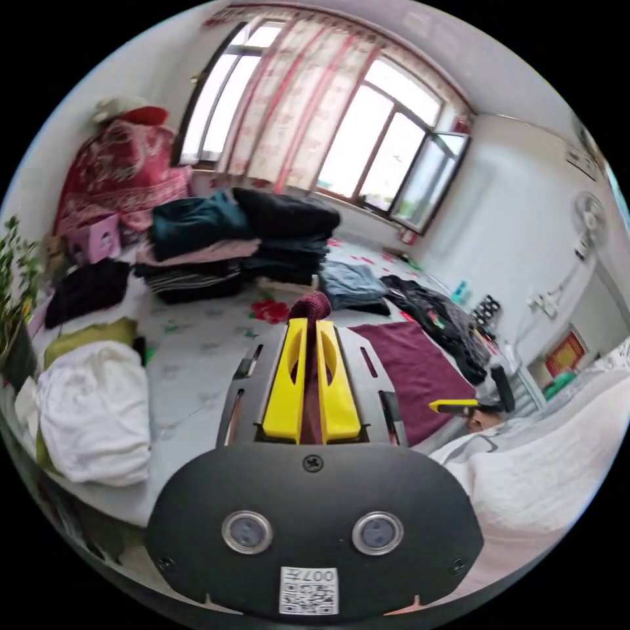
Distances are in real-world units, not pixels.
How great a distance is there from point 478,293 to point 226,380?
2.678 m

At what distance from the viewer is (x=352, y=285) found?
37.65 inches

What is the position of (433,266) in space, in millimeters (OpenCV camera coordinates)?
(1712, -787, 2358)

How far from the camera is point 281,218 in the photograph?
2.063 ft

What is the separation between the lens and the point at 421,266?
8.305 feet

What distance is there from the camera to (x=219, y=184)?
1581 millimetres

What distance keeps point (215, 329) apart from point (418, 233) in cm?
265.6

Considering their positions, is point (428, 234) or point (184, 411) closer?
point (184, 411)

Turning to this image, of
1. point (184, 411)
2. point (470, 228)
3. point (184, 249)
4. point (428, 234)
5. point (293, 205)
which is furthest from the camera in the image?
point (428, 234)

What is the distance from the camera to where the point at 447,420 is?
56.2 cm

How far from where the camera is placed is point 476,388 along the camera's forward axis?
797 millimetres

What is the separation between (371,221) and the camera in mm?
2300

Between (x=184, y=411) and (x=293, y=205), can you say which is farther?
(x=293, y=205)

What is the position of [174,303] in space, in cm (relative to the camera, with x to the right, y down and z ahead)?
(-55.9, -6.5, 59.7)

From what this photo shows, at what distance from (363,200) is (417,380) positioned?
2.584 meters

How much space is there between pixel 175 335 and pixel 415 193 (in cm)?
325.5

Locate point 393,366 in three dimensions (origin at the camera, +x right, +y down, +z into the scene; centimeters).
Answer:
(31.2, 19.0, 71.2)

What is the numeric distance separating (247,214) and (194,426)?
70.0 cm

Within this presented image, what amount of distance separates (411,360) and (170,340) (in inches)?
37.66

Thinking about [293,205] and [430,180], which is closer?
[293,205]

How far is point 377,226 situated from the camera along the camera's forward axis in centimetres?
236.6

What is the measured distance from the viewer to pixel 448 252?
2110 mm

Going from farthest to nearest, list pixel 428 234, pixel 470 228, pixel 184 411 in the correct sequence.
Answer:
pixel 428 234 → pixel 470 228 → pixel 184 411
